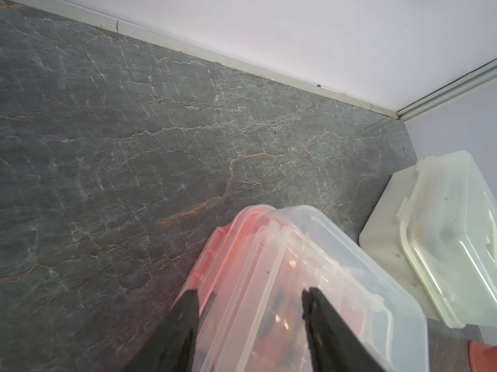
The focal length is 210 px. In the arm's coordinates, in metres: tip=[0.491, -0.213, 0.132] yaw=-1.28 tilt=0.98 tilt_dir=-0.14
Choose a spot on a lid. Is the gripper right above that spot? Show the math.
Lid: pixel (450, 221)
Going straight down, the gripper lands at: (178, 288)
Gap right in the image ≈ 0.286 m
Gap up in the image ≈ 0.067 m
Image right, in the arm's axes = (cos(yaw), sin(yaw)) = (cos(-1.28), sin(-1.28)) = (0.287, -0.958)
Image up, in the arm's axes = (-sin(yaw), cos(yaw)) = (0.958, 0.287)
Move = gap right * image right + gap up * image up = 0.286 * (0.287, -0.958) + 0.067 * (0.958, 0.287) = (0.146, -0.255) m
Target = tip + move = (0.491, -0.213) + (0.146, -0.255) = (0.637, -0.468) m
Length of the move = sqrt(0.146^2 + (-0.255)^2) = 0.294 m
Lined up (within 0.02 m)? 0.294 >= 0.02, so no
